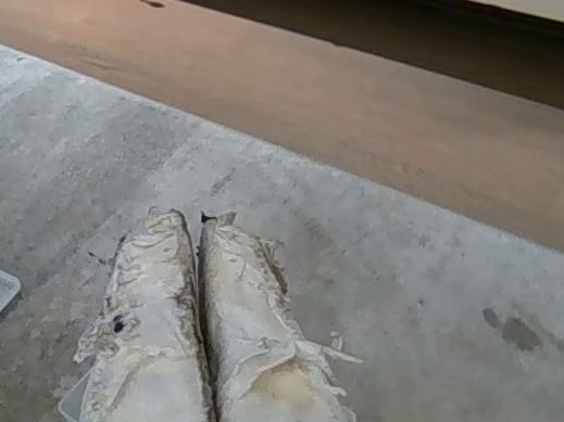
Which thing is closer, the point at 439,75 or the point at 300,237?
the point at 300,237

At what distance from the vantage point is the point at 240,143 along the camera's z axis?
1154mm

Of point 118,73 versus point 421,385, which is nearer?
point 421,385

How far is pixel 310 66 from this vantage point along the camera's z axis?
132.4 cm

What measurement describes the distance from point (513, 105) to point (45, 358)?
2.823 feet

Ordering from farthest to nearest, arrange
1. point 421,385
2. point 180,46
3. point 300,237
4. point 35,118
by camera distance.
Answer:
1. point 180,46
2. point 35,118
3. point 300,237
4. point 421,385

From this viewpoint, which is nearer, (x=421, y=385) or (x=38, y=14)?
(x=421, y=385)

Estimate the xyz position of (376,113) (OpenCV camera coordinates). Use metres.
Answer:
(0.145, -0.157, 1.227)

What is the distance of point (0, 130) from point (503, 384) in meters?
0.867

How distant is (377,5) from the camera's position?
148.4 centimetres

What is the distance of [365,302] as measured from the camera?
3.061 feet

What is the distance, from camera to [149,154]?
3.704 feet

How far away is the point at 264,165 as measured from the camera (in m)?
1.117

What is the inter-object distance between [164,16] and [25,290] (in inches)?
29.26

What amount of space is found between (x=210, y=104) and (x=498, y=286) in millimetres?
557

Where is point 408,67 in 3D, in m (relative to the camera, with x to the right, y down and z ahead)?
(0.209, -0.248, 1.330)

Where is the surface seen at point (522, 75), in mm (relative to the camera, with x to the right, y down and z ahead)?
(392, -225, 1322)

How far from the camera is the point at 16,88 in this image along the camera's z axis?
1.253 meters

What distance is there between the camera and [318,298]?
93.1 cm

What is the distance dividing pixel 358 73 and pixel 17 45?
661 millimetres

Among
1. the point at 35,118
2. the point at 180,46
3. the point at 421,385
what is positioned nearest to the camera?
the point at 421,385

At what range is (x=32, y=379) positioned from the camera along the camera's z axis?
31.85 inches

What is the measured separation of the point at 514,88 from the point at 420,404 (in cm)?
66.4
